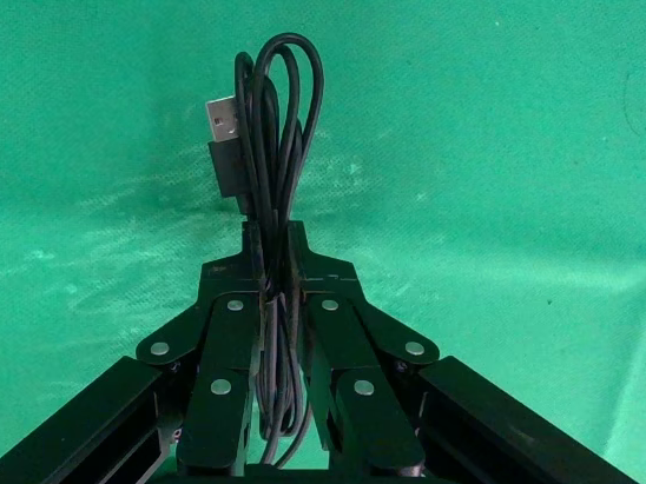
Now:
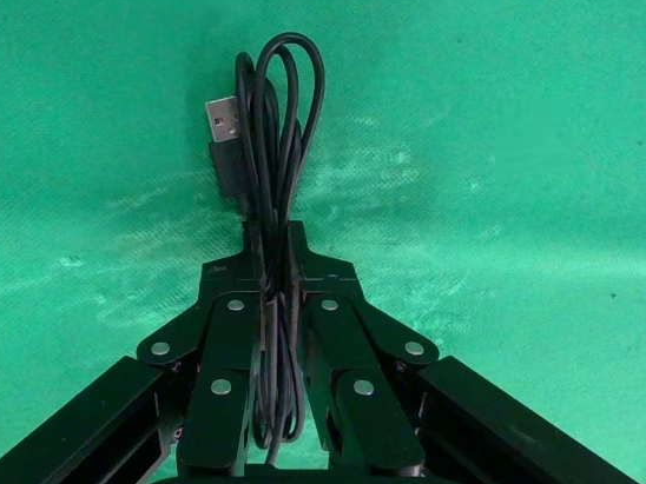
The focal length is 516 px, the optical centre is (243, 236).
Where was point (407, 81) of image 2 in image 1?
[360, 98]
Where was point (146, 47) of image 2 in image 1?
[118, 60]
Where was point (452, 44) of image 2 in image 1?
[402, 65]
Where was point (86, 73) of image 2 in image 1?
[62, 82]
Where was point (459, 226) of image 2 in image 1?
[406, 233]
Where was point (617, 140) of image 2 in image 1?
[555, 159]
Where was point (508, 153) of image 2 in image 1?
[453, 167]
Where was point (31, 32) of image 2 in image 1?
[12, 43]
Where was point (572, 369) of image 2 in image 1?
[510, 368]
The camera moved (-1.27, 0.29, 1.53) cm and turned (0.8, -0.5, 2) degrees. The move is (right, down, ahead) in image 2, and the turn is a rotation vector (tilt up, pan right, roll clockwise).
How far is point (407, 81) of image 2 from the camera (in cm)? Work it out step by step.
In image 1: (360, 98)
Lens distortion: small
Corrected for the turn = (360, 98) rotated by (-0.8, 0.5, -2) degrees = (360, 101)
Shift in x = 360 − 407 = -47 px
Pixels from centre = 360 − 243 = 117 px
Depth = (focal length × move right − pixels from centre × move ahead) / shift = (516 × (-1.27) − 117 × 1.53) / (-47) = (-655.32 − 179.01) / (-47) = -834.33 / (-47) = 17.8 cm
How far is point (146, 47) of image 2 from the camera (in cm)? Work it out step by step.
In image 1: (118, 60)
Lens distortion: small
Corrected for the turn = (118, 60) rotated by (-0.8, 0.5, -2) degrees = (117, 73)
Shift in x = 117 − 146 = -29 px
Pixels from centre = 117 − 243 = -126 px
Depth = (focal length × move right − pixels from centre × move ahead) / shift = (516 × (-1.27) − (-126) × 1.53) / (-29) = (-655.32 − (-192.78)) / (-29) = -462.54 / (-29) = 15.9 cm
